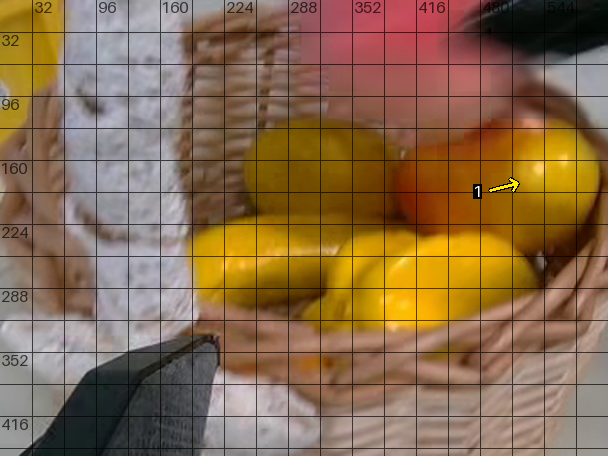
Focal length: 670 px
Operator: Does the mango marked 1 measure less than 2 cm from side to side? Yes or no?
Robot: no
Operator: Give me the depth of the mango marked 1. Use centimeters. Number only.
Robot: 20.7
